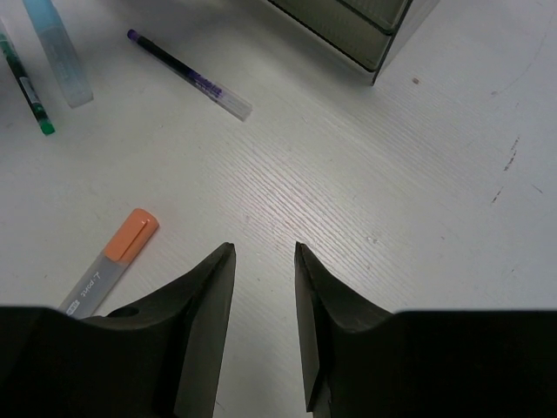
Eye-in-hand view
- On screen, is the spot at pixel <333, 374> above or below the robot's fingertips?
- The spot at pixel <333, 374> appears below the robot's fingertips in the frame.
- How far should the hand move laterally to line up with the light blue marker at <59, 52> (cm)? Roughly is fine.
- About 20 cm left, I think.
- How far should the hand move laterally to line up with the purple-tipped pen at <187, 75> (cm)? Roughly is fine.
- Close to 8 cm left.
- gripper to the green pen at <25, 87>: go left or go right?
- Should be left.
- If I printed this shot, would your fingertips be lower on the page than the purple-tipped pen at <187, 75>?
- Yes.
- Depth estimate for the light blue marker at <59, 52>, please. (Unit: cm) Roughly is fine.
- It's roughly 32 cm from the lens.
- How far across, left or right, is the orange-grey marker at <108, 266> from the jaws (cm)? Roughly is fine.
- Around 13 cm left.
